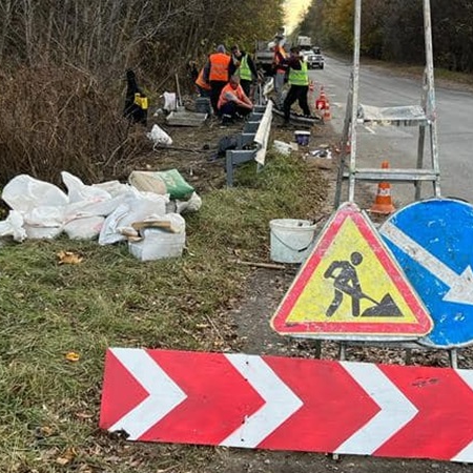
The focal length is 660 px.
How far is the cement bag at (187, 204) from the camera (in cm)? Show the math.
Opposite edges: (175, 210), (201, 199)
True size: about 28.7 cm
Size in the image = sqrt((201 - 175)^2 + (210 - 199)^2) = 28 px
Distance from the camera = focal length * true size / size in the image = 660 * 28.7 / 28 = 676.5 cm
